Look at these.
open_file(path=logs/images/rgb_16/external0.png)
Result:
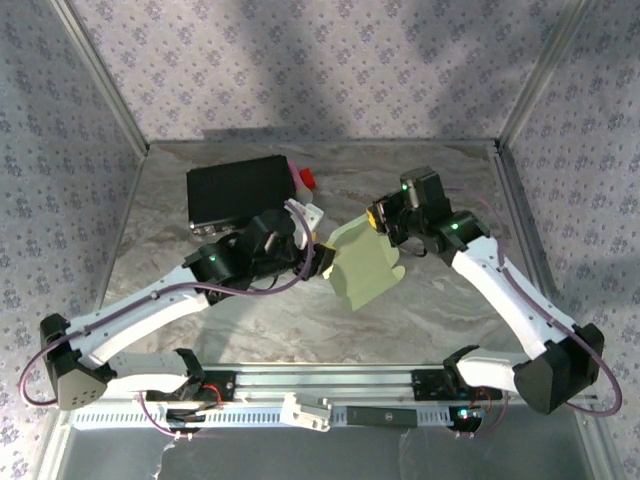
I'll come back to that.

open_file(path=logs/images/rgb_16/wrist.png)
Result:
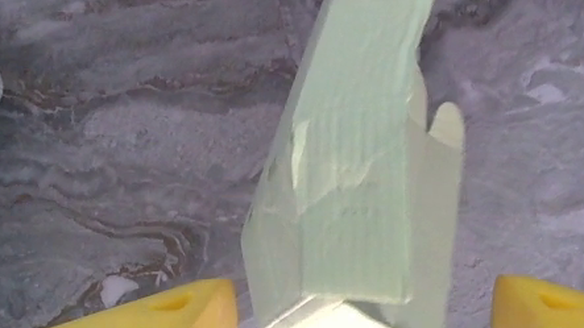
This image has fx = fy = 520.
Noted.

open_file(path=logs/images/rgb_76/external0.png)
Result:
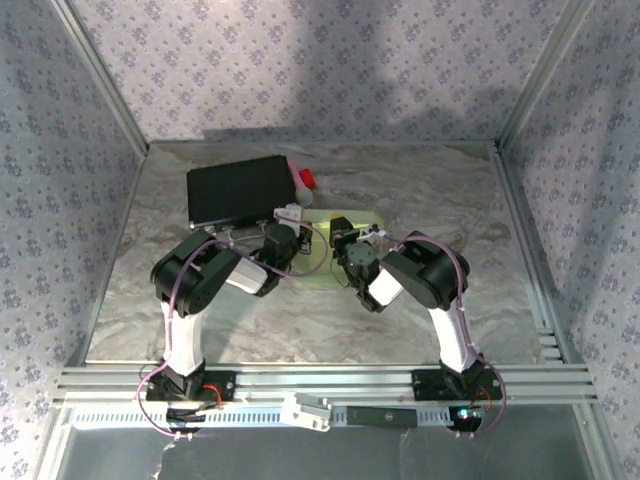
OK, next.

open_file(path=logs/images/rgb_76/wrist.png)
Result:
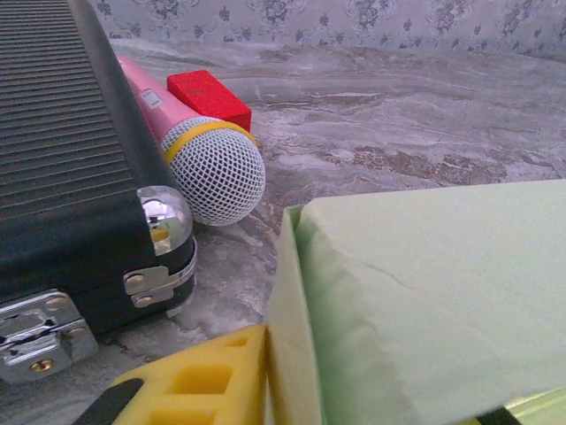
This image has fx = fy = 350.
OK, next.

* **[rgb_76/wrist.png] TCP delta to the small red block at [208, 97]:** left 0.05 m, up 0.04 m, forward 0.16 m
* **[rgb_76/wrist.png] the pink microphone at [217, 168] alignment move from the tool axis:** left 0.03 m, up 0.02 m
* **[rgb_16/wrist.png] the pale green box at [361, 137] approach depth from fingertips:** 0.04 m
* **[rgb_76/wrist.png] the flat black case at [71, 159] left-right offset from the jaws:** left 0.07 m
